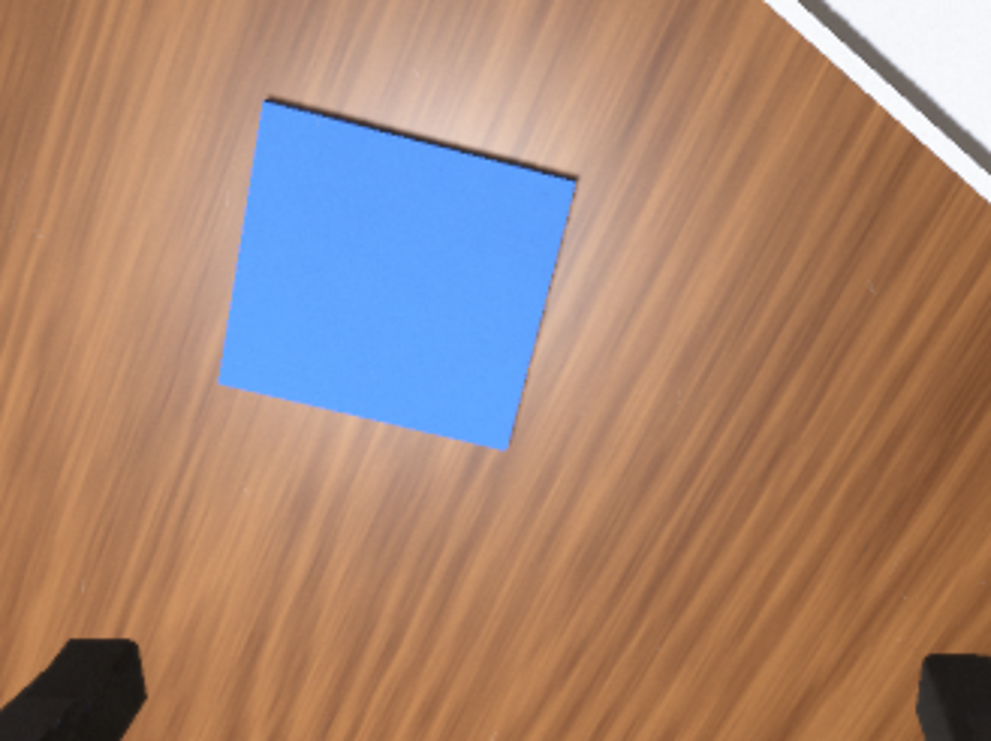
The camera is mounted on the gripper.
I need to center on the tile at (x=390, y=275). Shift left or right?
Answer: Left.
Relative to the gripper, where exactly is pixel (x=281, y=46): left/right, above/below, ahead/behind? Use millimetres.
Answer: 91 millimetres left / 48 millimetres up / 191 millimetres forward.
How much space is there between your fingertips and pixel (x=875, y=585)? Use millimetres.
Answer: 250 millimetres.
Robot, how far forward along the tool axis is the tile at (x=390, y=275) from your fingertips? Use millimetres.
Answer: 186 millimetres.
